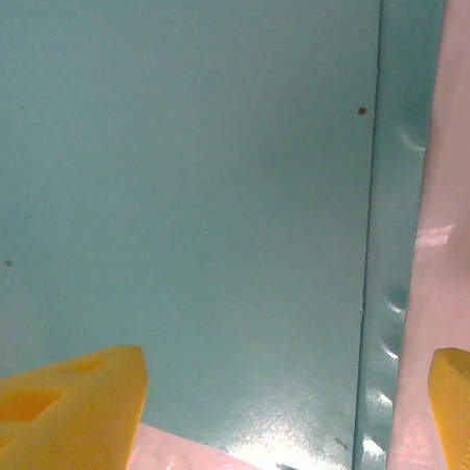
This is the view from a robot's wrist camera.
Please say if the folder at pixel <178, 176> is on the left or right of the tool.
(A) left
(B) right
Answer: A
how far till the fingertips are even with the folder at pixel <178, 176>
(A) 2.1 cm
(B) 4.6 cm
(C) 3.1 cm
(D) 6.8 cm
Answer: B
